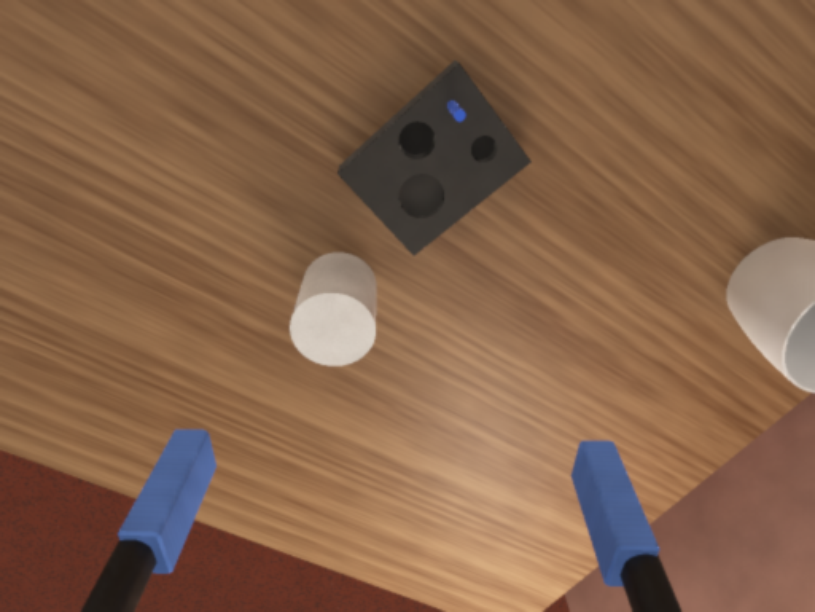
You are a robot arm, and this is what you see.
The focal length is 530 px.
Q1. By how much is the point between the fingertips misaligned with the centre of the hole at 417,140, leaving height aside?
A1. About 28 mm.

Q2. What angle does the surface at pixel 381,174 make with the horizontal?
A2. About 0 deg.

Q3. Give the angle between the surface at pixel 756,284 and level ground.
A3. About 82 deg.

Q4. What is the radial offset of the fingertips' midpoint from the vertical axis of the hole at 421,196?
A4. About 25 mm.

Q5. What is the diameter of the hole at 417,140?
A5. About 22 mm.

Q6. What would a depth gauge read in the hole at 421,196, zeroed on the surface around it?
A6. About 6 mm.

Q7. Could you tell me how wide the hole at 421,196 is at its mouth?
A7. About 28 mm.

